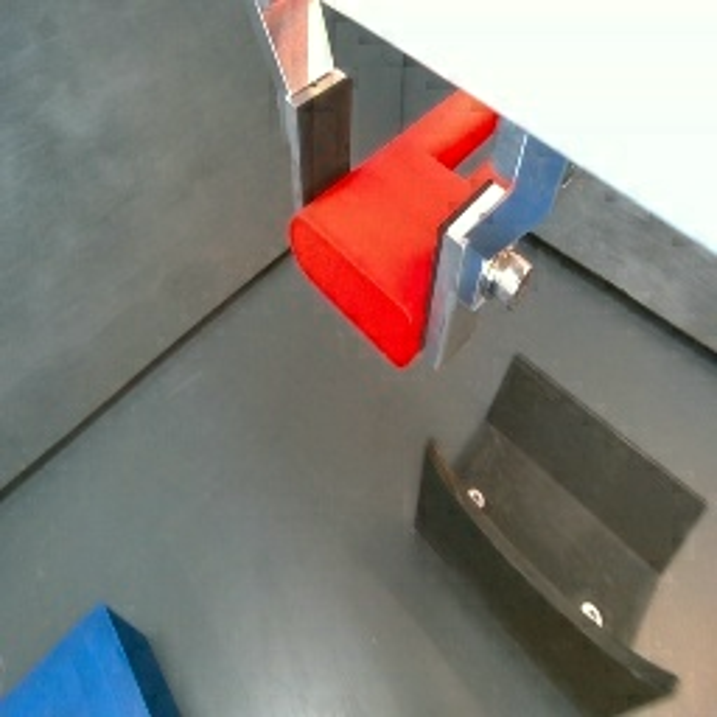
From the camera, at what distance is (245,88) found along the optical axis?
373 millimetres

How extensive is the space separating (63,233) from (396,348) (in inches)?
11.31

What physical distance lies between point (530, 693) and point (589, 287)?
0.248 metres

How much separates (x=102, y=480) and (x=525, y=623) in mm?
276

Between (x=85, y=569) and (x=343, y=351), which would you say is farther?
(x=343, y=351)

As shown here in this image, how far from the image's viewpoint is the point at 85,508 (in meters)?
0.293

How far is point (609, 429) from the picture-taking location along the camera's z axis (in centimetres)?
26.1

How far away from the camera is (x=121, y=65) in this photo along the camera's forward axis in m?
0.327

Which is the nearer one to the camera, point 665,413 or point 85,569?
point 85,569

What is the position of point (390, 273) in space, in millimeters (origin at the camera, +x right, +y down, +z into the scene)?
(12, -20, 134)

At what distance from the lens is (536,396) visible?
0.930 feet

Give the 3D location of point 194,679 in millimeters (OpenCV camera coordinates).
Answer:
(-86, 132, 241)

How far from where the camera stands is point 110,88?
0.324 metres

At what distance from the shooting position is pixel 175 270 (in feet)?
1.138

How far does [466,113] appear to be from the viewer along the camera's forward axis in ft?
0.607

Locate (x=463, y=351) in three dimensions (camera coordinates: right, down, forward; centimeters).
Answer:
(8.8, -0.6, 34.1)

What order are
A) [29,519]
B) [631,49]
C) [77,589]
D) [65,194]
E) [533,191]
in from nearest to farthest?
[631,49] < [533,191] < [77,589] < [29,519] < [65,194]

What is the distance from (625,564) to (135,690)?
0.866ft

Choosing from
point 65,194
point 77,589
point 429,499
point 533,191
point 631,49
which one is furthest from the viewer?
point 65,194

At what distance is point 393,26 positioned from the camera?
86 millimetres

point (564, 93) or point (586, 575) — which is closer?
point (564, 93)

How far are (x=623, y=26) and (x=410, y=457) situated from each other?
0.834 feet

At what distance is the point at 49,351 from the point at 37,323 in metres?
0.016
